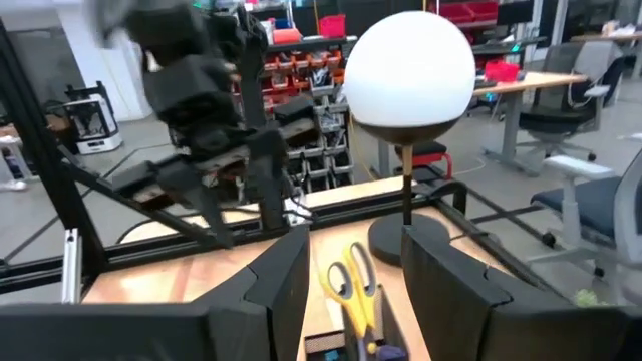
Operator: Is the globe lamp located at the right of the gripper, in this picture?
Robot: yes
Operator: What planar nudge makes the fingers point straight at the yellow-handled scissors (millimeters)?
Robot: Getting the TCP in line with the yellow-handled scissors takes 24 mm to the right and 173 mm down.
Operator: Robot self-check: advance 570 mm in gripper direction; still short of the globe lamp?
Robot: no
Operator: How far should I advance the hand so its fingertips are level with the yellow-handled scissors (millimeters)?
Robot: The gripper's remaining advance to be level with the yellow-handled scissors is 179 mm.
Operator: wrist cam says up or down from the gripper axis for the globe lamp?
Robot: In image space, the end effector points at the globe lamp after moving up.
